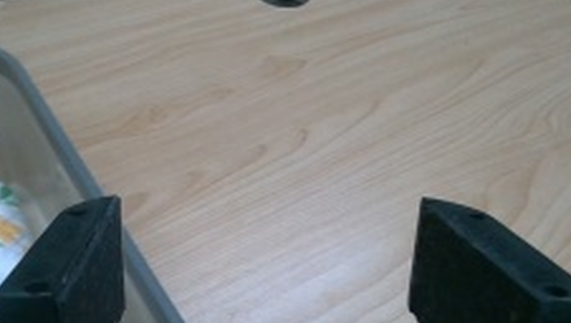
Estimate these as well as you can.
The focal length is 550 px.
What's the depth to the bin wall at [157, 283], in mm?
Answer:
The depth is 172 mm.
Kindly provide the distance between the bin wall at [157, 283] and point [16, 291]. Use mm.
Answer:
Best guess: 109 mm.
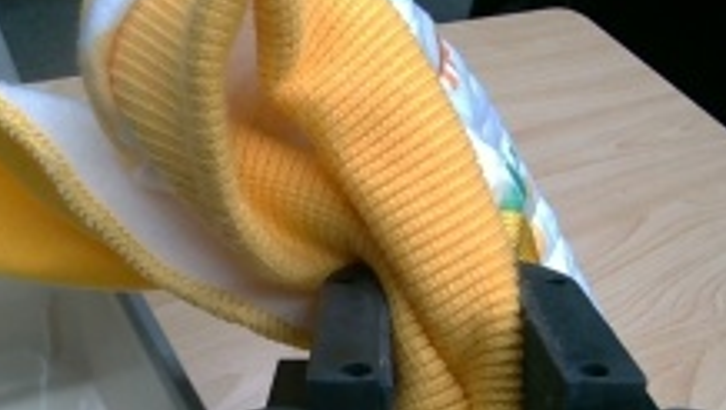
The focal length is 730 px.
What's the depth to point [511, 401], in mm?
Answer:
The depth is 89 mm.
Kindly provide the distance between point [8, 111] and point [511, 401]. Use mm.
Answer:
Best guess: 78 mm.
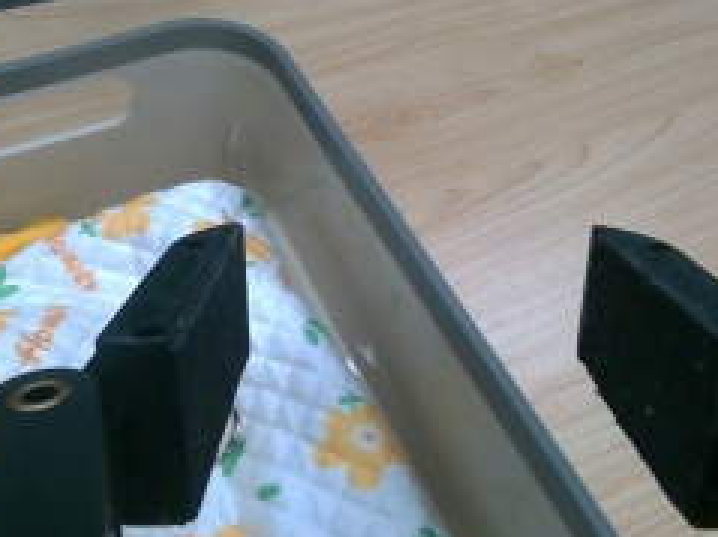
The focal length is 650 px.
What's the depth to point [620, 511], in mm?
Answer:
The depth is 244 mm.
Kindly provide the distance between point [578, 391] and point [208, 34]. Use mm.
Answer:
Best guess: 206 mm.
